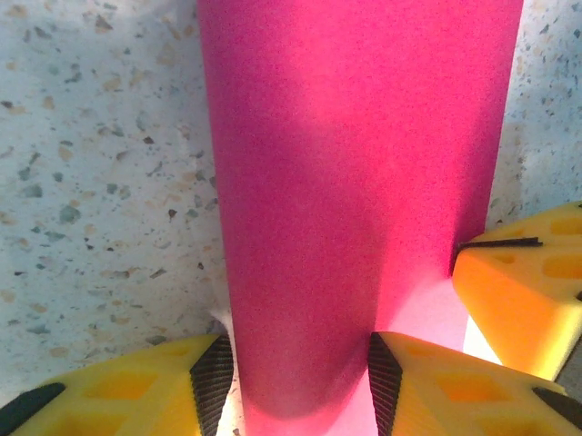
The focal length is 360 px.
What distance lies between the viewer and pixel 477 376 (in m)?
0.067

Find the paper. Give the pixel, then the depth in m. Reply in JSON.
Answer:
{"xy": [355, 163], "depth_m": 0.082}

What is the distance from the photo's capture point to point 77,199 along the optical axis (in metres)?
0.067

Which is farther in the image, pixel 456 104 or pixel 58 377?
pixel 456 104

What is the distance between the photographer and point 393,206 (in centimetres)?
9.2

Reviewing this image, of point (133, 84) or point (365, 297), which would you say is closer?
point (133, 84)

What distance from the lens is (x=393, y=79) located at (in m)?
0.079

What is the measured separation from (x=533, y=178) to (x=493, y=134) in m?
0.028

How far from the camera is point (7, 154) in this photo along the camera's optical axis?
61mm

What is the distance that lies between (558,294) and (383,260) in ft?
0.130

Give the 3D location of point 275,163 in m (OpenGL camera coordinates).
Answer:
(-0.003, 0.011, -0.075)

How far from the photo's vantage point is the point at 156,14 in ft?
0.203

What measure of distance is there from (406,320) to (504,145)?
6.1 cm

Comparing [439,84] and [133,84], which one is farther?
[439,84]

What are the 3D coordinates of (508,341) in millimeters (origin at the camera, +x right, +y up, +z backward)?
(58, -33, -93)

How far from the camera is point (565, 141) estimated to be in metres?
0.115

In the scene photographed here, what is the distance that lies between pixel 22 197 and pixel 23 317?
0.99 inches

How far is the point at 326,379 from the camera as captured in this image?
0.101 metres
